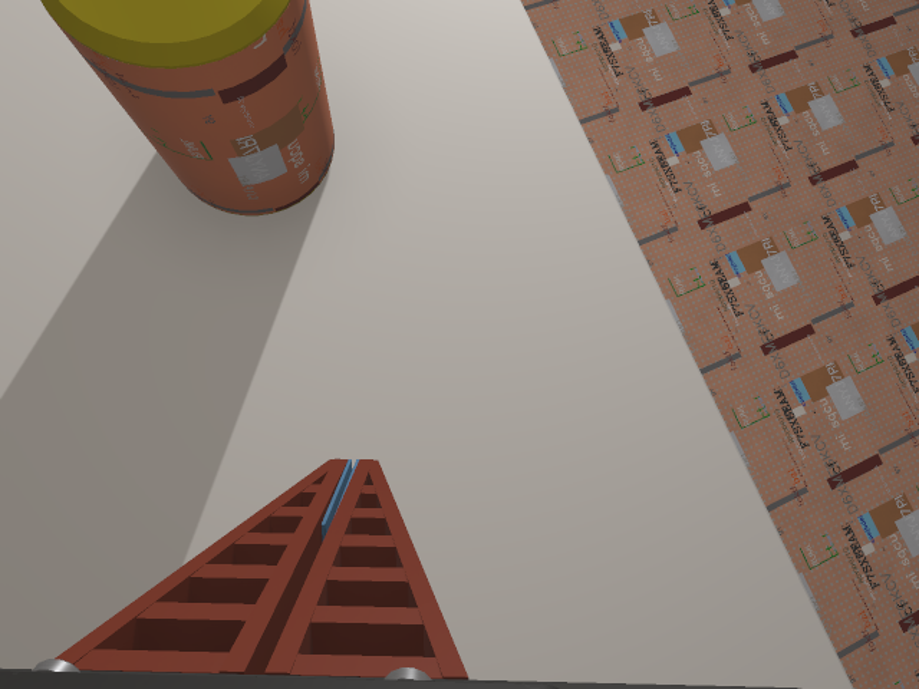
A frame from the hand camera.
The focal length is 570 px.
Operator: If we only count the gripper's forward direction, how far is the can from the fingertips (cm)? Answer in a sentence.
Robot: The can lies ahead of the gripper tips, along the gripper axis, by 8.4 centimetres.
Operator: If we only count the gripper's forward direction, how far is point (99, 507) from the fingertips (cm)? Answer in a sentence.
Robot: Point (99, 507) lies ahead of the gripper tips, along the gripper axis, by 9.8 centimetres.
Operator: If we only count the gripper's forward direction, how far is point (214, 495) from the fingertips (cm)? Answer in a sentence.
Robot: Point (214, 495) lies ahead of the gripper tips, along the gripper axis, by 10.5 centimetres.
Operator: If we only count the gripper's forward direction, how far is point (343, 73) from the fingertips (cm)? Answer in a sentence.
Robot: Point (343, 73) lies ahead of the gripper tips, along the gripper axis, by 20.4 centimetres.
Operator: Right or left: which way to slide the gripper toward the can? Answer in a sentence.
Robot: Compared with the jaws, the can is off to the left.
